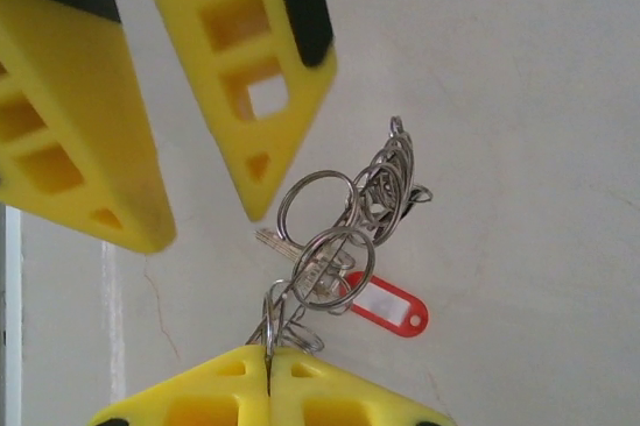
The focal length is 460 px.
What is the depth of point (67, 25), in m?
0.095
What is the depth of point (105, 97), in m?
0.100
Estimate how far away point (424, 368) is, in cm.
23.7
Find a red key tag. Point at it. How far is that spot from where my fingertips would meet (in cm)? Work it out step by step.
Where the fingertips would meet: pixel (271, 369), depth: about 9.4 cm
Red key tag: pixel (387, 305), depth: about 24.2 cm
Ahead = object depth - fingertip depth = 24.2 - 9.4 = 14.8 cm
Right of the fingertips: about 6.4 cm
Down from the fingertips: about 1.9 cm
Straight-line distance = sqrt(ahead^2 + right^2 + down^2) = sqrt(14.8^2 + 6.4^2 + 1.9^2) = 16.2 cm
